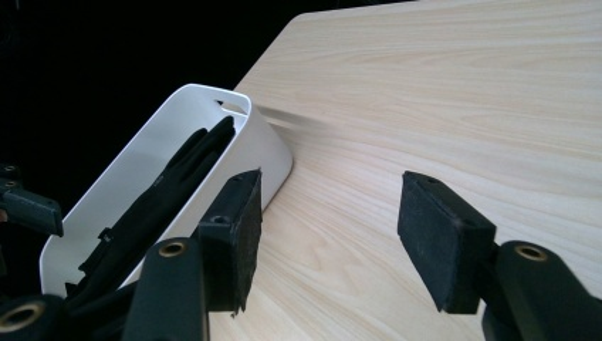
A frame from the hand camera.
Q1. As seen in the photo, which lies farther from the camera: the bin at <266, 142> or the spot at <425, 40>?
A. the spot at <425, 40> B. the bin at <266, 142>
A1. A

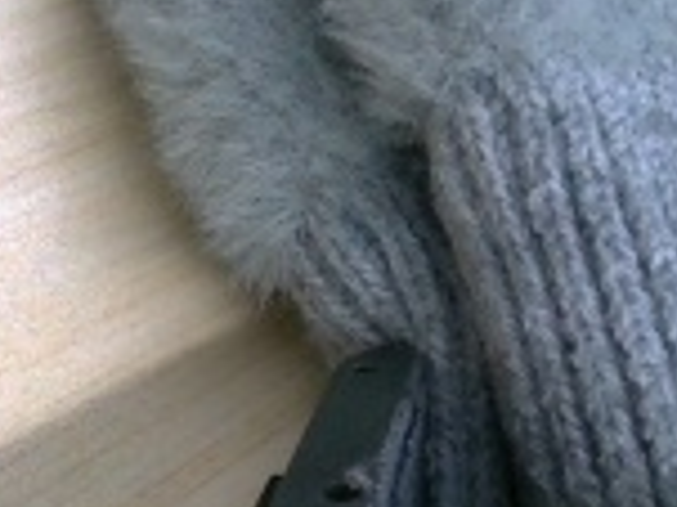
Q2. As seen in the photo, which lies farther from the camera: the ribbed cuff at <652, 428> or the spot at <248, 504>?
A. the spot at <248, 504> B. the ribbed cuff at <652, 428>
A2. A

